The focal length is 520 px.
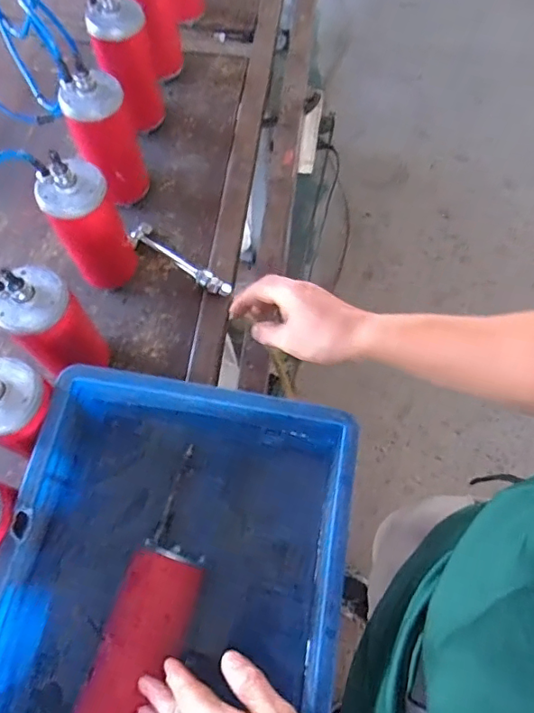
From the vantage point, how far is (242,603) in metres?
0.509

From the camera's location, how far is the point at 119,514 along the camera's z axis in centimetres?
51.9

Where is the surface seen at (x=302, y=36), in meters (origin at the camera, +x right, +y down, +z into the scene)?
(0.062, -0.556, 0.904)

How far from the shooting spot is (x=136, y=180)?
749 millimetres

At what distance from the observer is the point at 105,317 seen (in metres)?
0.682

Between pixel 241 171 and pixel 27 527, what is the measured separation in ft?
1.814

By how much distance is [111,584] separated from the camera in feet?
1.593

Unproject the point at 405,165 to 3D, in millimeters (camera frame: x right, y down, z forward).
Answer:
(462, -637, 1736)

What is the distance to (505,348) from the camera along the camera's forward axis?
444mm

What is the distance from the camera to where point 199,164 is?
795mm

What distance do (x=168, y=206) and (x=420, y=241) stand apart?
1.061 meters

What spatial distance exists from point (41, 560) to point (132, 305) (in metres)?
0.343

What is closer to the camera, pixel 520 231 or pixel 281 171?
pixel 281 171

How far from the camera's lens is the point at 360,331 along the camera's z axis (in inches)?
19.17

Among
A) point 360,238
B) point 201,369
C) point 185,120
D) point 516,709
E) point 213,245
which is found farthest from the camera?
point 360,238

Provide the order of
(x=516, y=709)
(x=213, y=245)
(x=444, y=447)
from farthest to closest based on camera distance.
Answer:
(x=444, y=447) → (x=213, y=245) → (x=516, y=709)

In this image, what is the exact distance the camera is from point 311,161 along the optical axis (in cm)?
106.0

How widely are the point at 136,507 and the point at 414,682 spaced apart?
11.56 inches

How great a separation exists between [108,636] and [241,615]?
4.84 inches

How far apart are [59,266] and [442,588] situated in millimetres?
610

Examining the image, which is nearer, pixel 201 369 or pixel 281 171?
pixel 201 369

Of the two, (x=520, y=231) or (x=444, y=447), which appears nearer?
(x=444, y=447)

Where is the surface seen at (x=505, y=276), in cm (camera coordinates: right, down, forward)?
(73.5, -24.6, 160.1)
